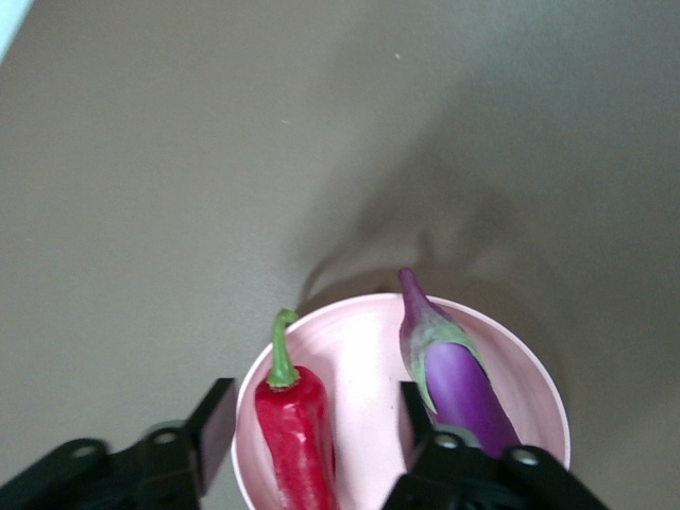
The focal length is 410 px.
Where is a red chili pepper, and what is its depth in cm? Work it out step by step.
Location: (296, 431)
Endpoints: (257, 416), (326, 407)
Size in pixels = √((326 − 257)² + (416 − 407)²) = 70 px
Physical size ≈ 4.0 cm
Depth = focal length × physical size ÷ size in pixels = 410 × 4.0 ÷ 70 = 23.4 cm
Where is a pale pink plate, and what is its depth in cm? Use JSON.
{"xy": [362, 344], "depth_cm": 25.4}
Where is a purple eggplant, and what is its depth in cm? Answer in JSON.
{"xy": [458, 386], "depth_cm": 20.3}
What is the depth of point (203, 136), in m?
0.245
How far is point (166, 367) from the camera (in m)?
0.274
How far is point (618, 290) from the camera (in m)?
0.238
